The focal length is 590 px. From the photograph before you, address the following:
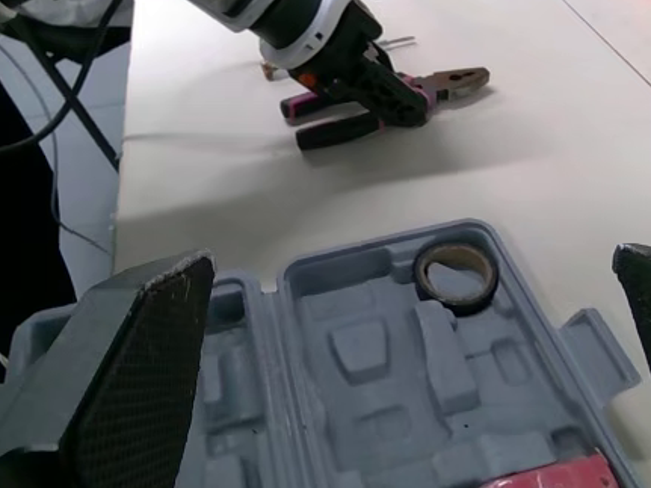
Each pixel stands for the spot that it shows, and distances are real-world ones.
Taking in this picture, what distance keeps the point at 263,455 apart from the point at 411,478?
0.201 ft

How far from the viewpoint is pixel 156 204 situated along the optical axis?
37.7 cm

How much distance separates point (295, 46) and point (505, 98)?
167 millimetres

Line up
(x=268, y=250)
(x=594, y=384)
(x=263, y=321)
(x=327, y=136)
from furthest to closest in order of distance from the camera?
(x=327, y=136) > (x=268, y=250) > (x=263, y=321) > (x=594, y=384)

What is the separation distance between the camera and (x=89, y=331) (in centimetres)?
7.0

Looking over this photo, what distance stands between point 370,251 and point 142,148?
0.196 meters

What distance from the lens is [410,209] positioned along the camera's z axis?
0.354 metres

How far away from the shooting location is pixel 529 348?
0.897 feet

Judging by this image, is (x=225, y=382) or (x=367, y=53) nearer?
(x=225, y=382)

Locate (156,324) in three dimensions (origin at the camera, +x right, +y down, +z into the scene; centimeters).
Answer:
(-2.1, 1.0, 7.7)

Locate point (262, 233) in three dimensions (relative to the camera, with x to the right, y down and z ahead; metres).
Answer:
(-0.037, -0.007, 0.351)

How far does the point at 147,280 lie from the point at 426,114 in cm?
35.0

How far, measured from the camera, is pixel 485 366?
0.888 ft

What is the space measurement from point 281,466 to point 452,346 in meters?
0.093

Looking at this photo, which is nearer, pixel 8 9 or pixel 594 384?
pixel 594 384

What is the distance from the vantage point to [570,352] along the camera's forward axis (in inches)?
10.27

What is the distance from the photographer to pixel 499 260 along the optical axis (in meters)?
0.304

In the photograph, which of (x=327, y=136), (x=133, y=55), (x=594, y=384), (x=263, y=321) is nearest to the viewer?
(x=594, y=384)

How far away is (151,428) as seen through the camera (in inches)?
2.98

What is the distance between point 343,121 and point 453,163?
79 millimetres

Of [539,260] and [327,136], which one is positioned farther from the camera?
[327,136]

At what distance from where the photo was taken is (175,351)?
85 millimetres

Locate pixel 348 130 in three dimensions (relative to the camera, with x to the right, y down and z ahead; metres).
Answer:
(0.016, -0.076, 0.394)
